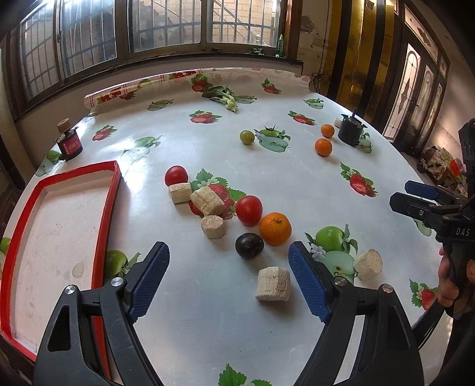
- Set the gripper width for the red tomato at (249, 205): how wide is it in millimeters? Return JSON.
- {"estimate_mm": 30}
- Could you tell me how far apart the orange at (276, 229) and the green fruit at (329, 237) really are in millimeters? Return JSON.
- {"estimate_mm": 83}
